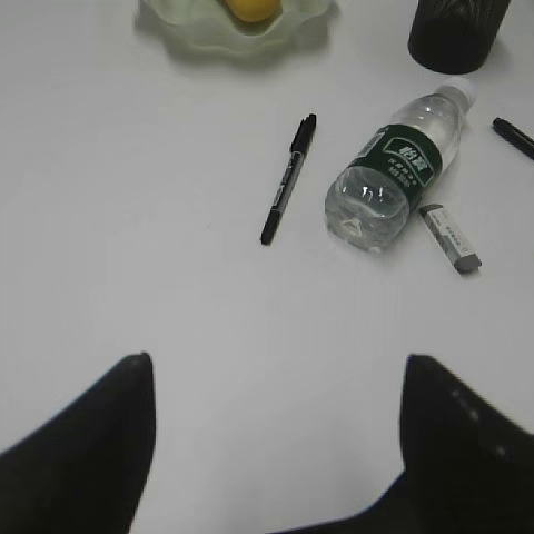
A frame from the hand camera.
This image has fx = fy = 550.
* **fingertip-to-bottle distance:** 11 inches
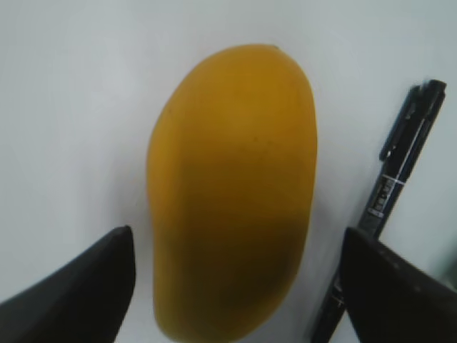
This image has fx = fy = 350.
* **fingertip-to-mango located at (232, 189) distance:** 1 inch
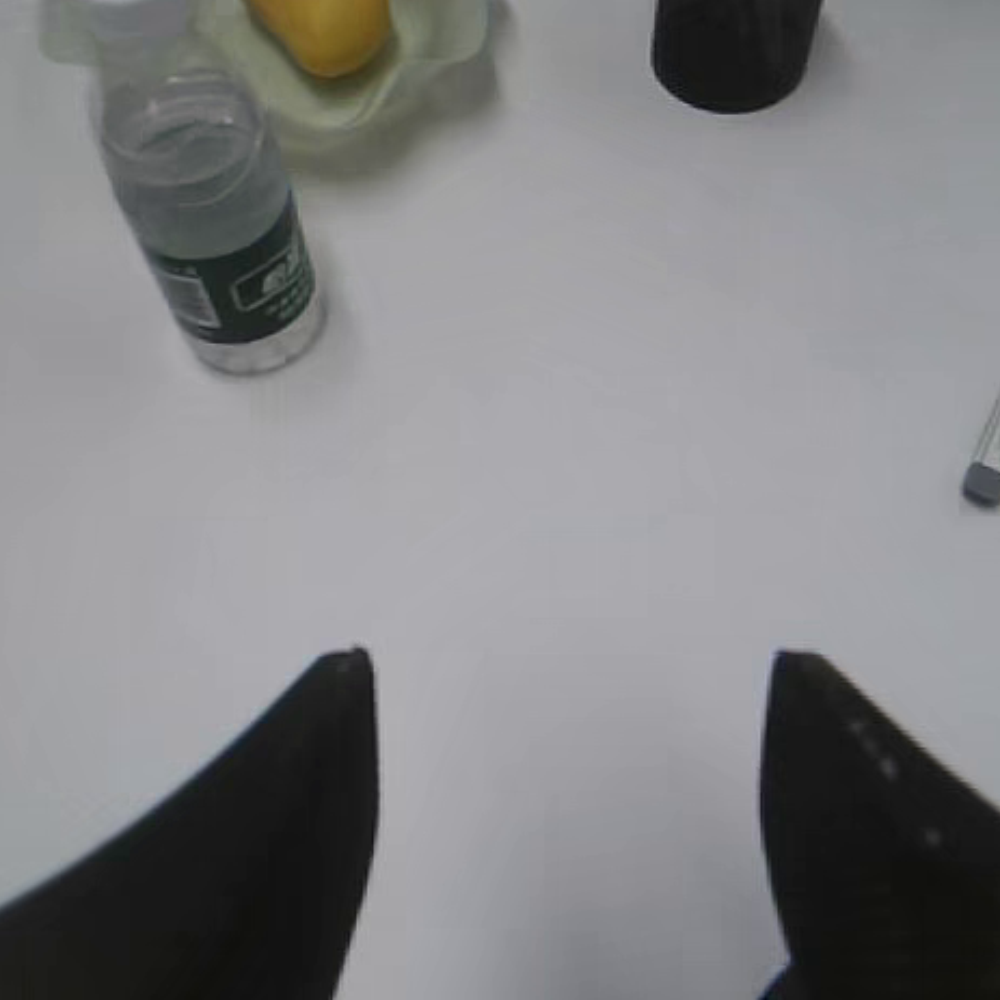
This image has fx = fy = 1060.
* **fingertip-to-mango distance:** 17 inches
